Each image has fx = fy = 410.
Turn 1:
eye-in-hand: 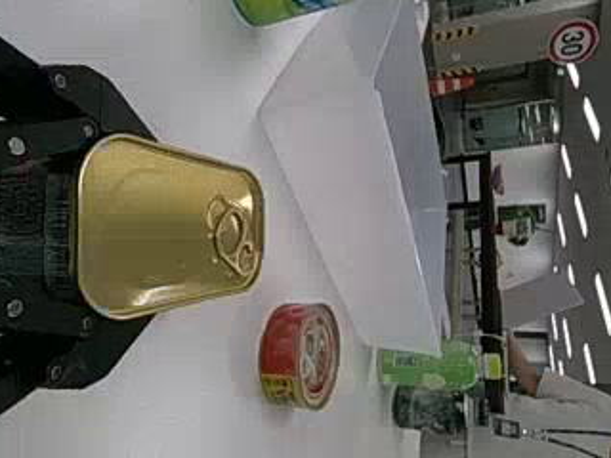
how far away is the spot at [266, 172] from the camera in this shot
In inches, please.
Approx. 12.1 inches
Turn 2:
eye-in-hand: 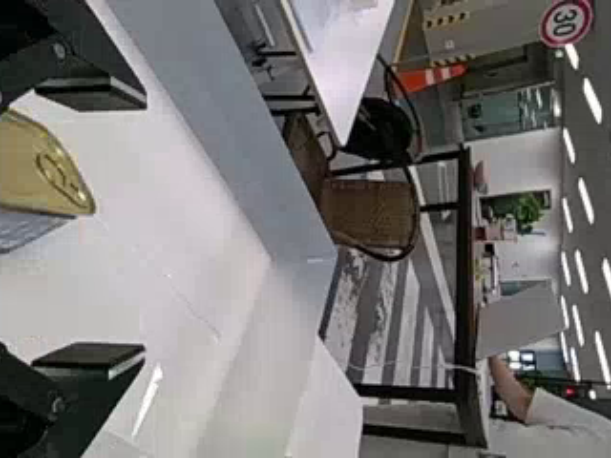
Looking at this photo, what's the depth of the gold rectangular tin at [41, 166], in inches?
Approx. 8.1 inches
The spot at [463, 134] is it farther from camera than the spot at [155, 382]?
Yes
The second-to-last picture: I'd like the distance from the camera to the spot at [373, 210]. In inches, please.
Approx. 13.1 inches
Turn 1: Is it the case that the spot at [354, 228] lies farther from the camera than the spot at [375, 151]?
Yes
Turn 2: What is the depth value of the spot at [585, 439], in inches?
Approx. 49.9 inches
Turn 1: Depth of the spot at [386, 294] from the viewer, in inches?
Approx. 15.8 inches
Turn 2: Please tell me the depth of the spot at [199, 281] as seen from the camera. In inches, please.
Approx. 15.4 inches
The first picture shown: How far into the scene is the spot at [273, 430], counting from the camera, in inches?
Approx. 11.6 inches
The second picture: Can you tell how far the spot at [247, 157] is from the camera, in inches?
Approx. 15.8 inches
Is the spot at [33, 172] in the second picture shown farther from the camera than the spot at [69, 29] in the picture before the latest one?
Yes
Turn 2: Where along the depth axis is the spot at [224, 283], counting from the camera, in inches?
Approx. 16.6 inches
